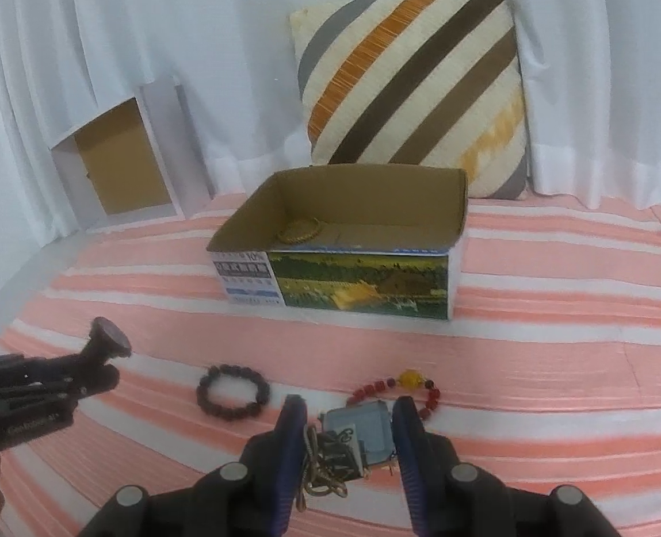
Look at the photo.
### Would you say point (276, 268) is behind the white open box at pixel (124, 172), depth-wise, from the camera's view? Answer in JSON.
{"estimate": false}

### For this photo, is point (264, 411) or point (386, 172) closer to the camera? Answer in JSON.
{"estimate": "point (264, 411)"}

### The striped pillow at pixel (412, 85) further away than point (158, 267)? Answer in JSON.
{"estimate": false}

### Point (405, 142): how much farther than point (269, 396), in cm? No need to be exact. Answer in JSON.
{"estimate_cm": 22}

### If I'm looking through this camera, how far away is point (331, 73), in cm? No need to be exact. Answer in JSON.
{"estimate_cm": 52}

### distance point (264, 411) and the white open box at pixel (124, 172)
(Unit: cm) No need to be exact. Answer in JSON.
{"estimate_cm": 82}

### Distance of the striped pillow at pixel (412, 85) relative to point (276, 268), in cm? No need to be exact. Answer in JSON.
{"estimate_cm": 36}

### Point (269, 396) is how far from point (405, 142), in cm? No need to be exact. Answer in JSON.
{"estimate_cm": 42}

